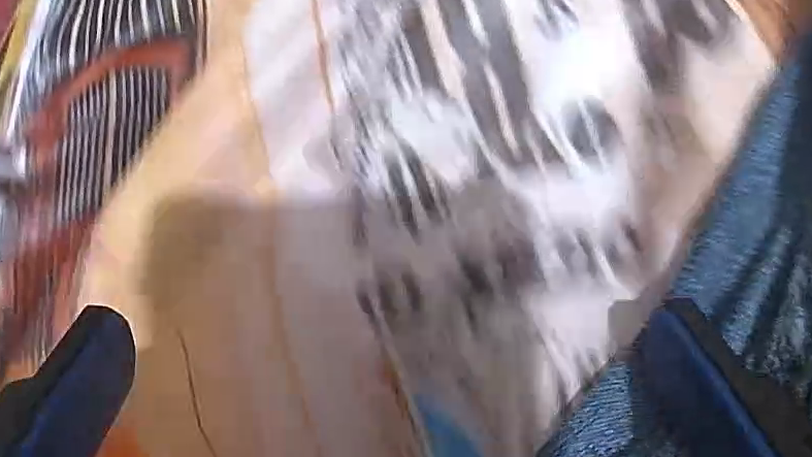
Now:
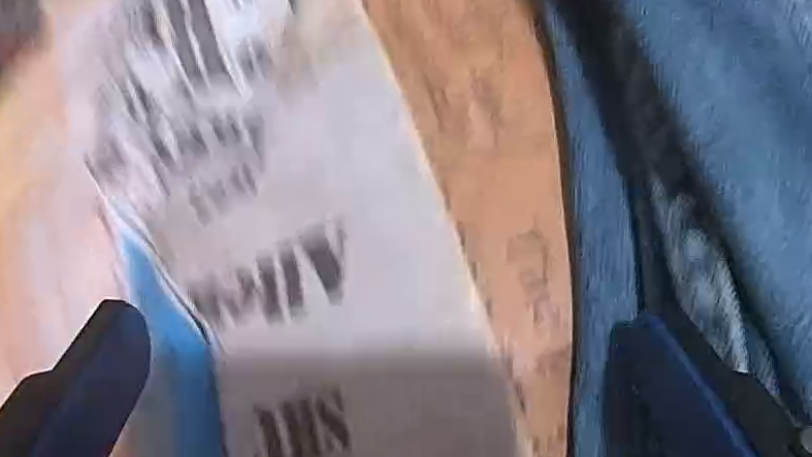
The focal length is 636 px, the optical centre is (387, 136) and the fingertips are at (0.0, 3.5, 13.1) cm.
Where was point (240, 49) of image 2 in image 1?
[568, 114]
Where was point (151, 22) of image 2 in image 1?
[421, 48]
